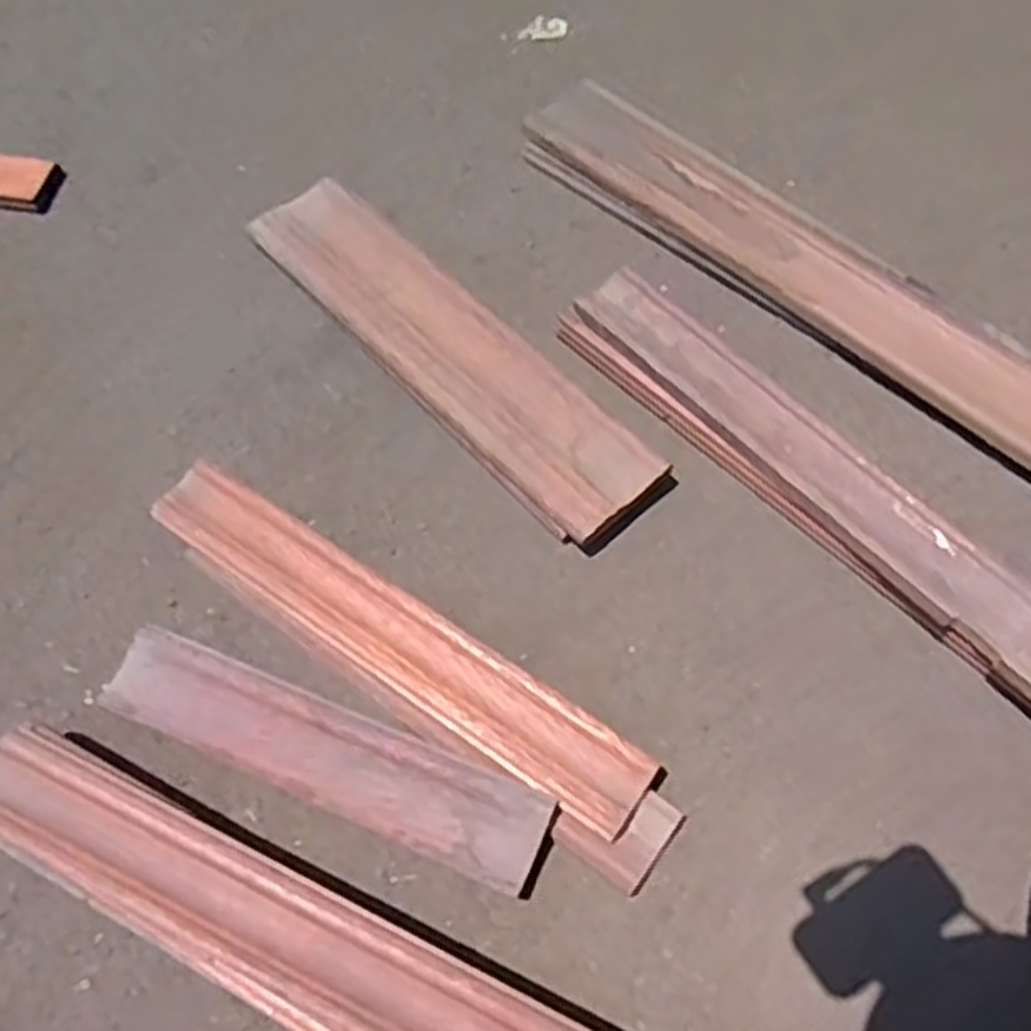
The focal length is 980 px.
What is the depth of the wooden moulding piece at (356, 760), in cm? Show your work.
Edges: (123, 659), (537, 855)
Real size ≈ 29.7 cm
Apparent size = sqrt((537 - 123)^2 + (855 - 659)^2) = 458 px
Depth = focal length * real size / apparent size = 980 * 29.7 / 458 = 63.6 cm
